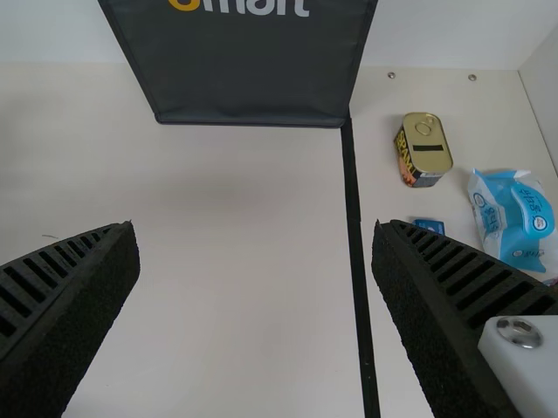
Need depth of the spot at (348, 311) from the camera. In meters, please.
Approximately 0.420m.
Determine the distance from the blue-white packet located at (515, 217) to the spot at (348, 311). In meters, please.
The distance is about 0.235m.
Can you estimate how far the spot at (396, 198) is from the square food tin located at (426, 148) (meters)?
Estimated: 0.079m.
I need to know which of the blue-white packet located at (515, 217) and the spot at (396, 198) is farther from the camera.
The spot at (396, 198), by depth.
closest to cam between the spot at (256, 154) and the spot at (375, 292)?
I'd say the spot at (375, 292).
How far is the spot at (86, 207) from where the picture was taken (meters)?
I'd estimate 0.471m.
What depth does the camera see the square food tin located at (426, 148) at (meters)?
It's roughly 0.470m from the lens.
